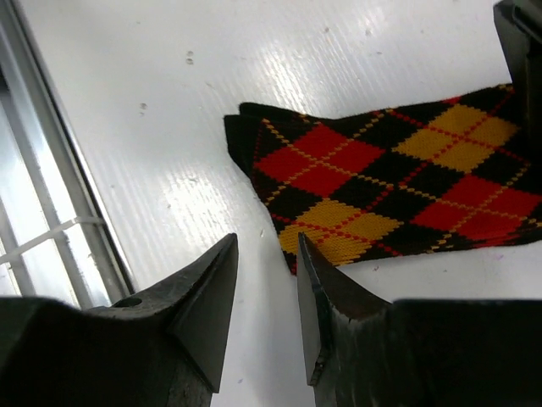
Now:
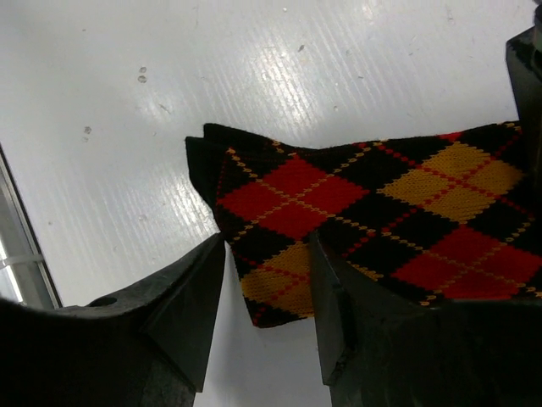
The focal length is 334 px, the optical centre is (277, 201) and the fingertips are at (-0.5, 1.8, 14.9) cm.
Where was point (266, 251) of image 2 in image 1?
[297, 208]
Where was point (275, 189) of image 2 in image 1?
[304, 153]
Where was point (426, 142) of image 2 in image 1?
[431, 106]
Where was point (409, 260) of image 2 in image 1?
[424, 208]
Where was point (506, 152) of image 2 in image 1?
[501, 109]
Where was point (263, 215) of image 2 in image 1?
[294, 177]
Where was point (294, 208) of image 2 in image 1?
[321, 169]
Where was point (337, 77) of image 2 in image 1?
[359, 53]
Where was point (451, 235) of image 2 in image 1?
[459, 183]
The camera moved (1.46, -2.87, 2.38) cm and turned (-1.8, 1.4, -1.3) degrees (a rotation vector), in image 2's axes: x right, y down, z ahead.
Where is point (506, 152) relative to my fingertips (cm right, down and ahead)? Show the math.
Match in image 1: (501, 109)
Lens distortion: small
Without the rotation = (501, 109) rotated by (1.8, -1.4, 1.3) degrees = (493, 104)
Parallax in y = 104 - 152 = -48 px
Pixels from centre = 104 - 201 = -97 px
Depth = (focal length * move down - pixels from centre * move ahead) / parallax = (334 * (-2.87) - (-97) * 2.38) / (-48) = (-958.58 - (-230.86)) / (-48) = -727.72 / (-48) = 15.2 cm
Right of the camera ≈ 10.6 cm
Down from the camera ≈ -2.3 cm
Offset = (right, down, depth) - fingertips = (10.6, -2.3, 15.2) - (-0.5, 1.8, 14.9) = (11.1, -4.1, 0.3) cm
If I closed now, would that point be between the fingertips? no
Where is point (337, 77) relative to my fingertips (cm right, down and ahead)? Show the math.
Match in image 1: (359, 53)
Lens distortion: small
Without the rotation = (359, 53) rotated by (1.8, -1.4, 1.3) degrees = (355, 43)
Parallax in y = 43 - 77 = -34 px
Pixels from centre = 43 - 201 = -158 px
Depth = (focal length * move down - pixels from centre * move ahead) / parallax = (334 * (-2.87) - (-158) * 2.38) / (-34) = (-958.58 - (-376.04)) / (-34) = -582.54 / (-34) = 17.1 cm
Right of the camera = (x - centre x) * depth / focal length = (337 - 277) * 17.1 / 334 = 3.1 cm
Down from the camera = (y - centre y) * depth / focal length = (77 - 201) * 17.1 / 334 = -6.3 cm
Offset = (right, down, depth) - fingertips = (3.1, -6.3, 17.1) - (-0.5, 1.8, 14.9) = (3.6, -8.1, 2.2) cm
If I closed now, would that point be between the fingertips? no
